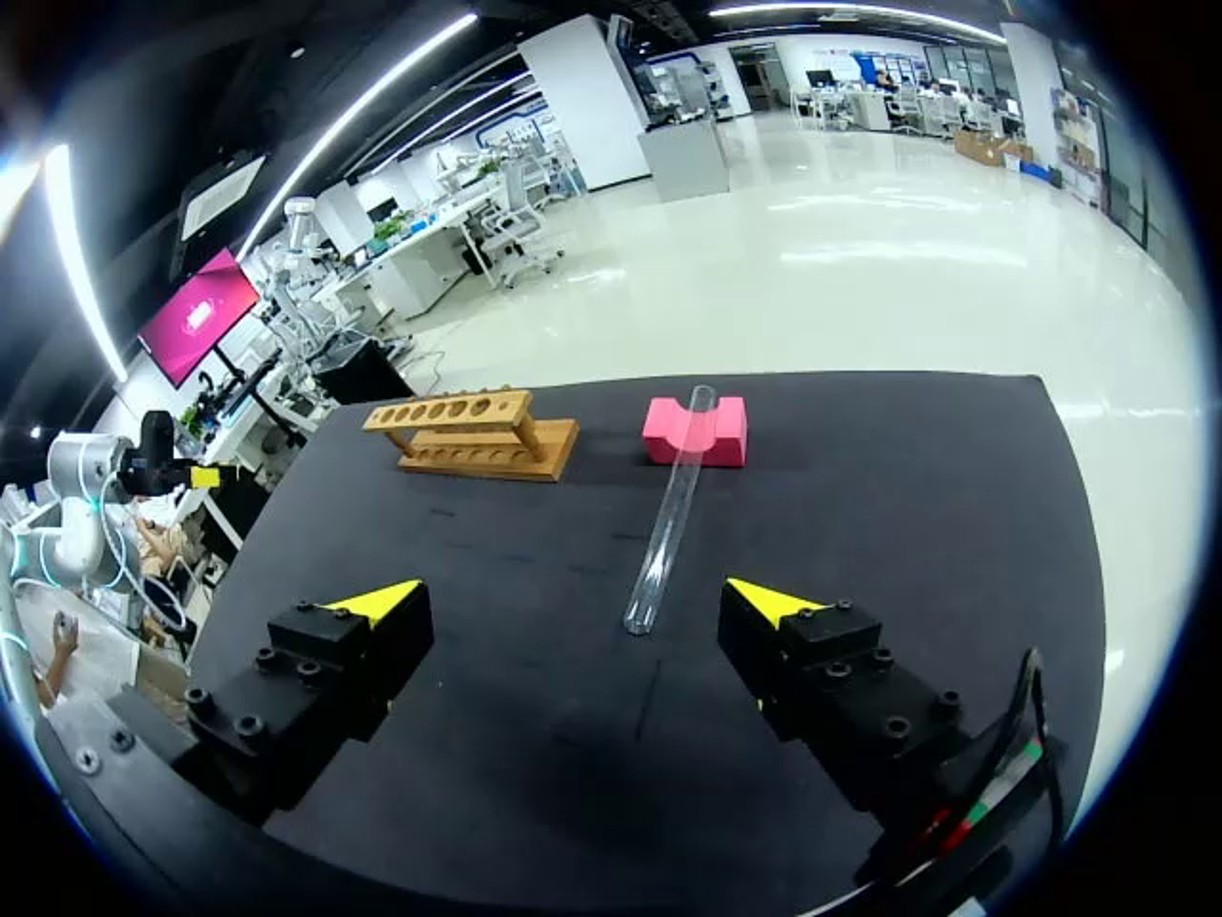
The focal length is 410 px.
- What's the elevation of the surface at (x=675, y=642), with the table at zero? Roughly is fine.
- 0.00m
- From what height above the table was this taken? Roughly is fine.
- 0.27m
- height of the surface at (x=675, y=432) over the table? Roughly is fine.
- 0.03m
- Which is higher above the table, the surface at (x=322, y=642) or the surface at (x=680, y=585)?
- the surface at (x=322, y=642)
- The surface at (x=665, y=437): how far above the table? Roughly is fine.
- 0.03m
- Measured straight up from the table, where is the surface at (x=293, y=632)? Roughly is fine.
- 0.22m
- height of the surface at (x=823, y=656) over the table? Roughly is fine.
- 0.18m
